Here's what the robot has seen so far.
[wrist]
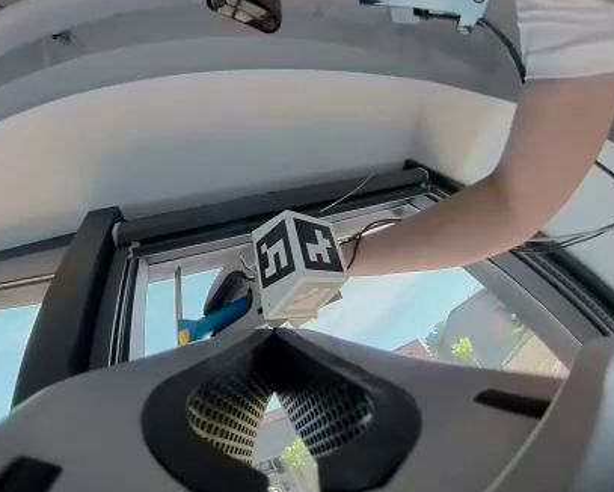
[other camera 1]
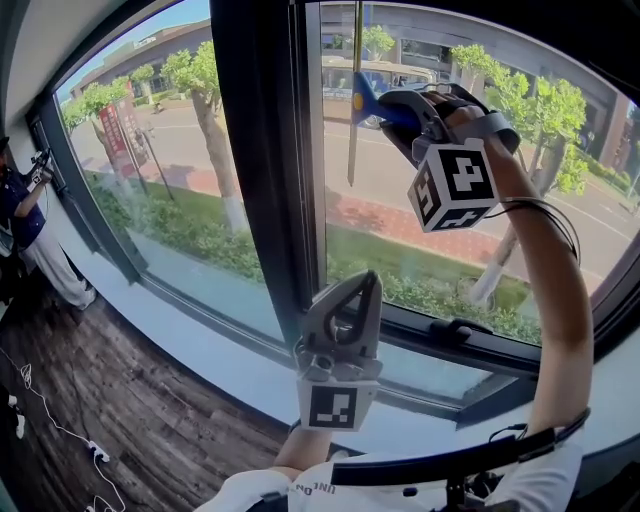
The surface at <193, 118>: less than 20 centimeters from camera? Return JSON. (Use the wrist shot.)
{"estimate": false}
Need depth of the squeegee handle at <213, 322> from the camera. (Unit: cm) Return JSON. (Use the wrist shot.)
{"estimate_cm": 27.4}
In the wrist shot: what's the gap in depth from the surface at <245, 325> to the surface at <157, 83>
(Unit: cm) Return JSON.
{"estimate_cm": 4.2}
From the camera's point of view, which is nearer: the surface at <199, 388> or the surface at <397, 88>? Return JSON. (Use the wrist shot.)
{"estimate": "surface at <199, 388>"}
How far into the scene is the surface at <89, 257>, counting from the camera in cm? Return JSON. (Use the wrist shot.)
{"estimate_cm": 27.0}
